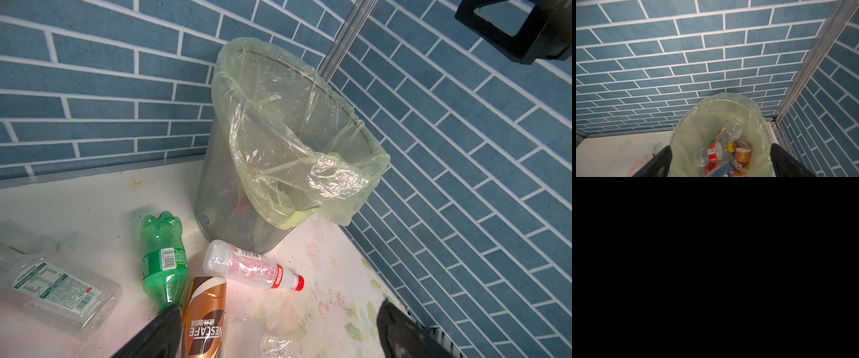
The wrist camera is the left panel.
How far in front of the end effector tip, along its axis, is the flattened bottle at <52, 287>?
Estimated 10.2 cm.

